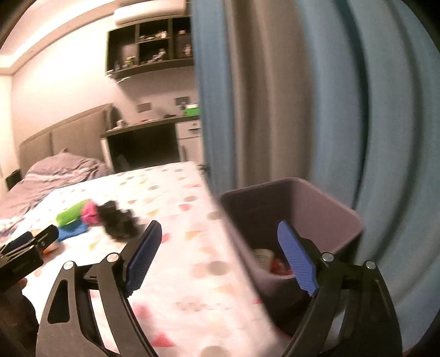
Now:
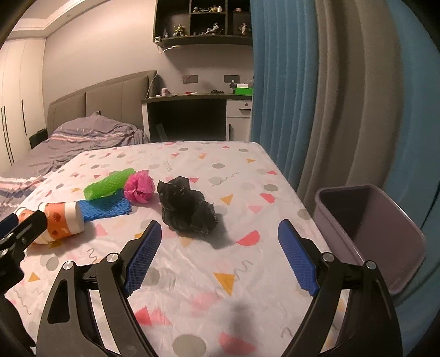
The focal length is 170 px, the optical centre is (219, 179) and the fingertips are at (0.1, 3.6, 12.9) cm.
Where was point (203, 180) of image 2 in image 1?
[139, 200]
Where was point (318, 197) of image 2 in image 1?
[220, 200]
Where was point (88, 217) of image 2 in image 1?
[60, 238]
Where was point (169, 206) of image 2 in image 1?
[105, 223]
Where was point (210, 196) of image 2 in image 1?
[140, 212]
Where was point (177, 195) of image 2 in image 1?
[110, 215]
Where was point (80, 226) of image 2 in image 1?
[55, 245]
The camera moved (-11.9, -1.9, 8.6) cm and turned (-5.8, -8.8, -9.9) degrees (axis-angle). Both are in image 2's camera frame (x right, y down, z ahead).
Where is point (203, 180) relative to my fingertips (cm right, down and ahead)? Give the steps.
Match in image 1: (139, 200)
Lens distortion: too large to triangulate
Depth ≈ 37.1 cm
Right of the camera ≈ -3.5 cm
Down from the camera ≈ 0.0 cm
From the fingertips = (right, down, depth) - fingertips = (-3.5, 0.0, 37.1) - (0.1, 3.6, 12.9) = (-3.6, -3.6, 24.2) cm
Between the fingers? no
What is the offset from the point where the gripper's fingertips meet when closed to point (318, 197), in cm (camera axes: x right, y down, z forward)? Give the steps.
Match in image 1: (220, 200)
Lens distortion: too large to triangulate
Depth ≈ 24.6 cm
Right of the camera ≈ 16.3 cm
Down from the camera ≈ 3.0 cm
From the fingertips = (right, down, depth) - fingertips = (16.3, 3.0, 24.6) - (0.1, 3.6, 12.9) = (16.2, -0.6, 11.7) cm
Between the fingers? no
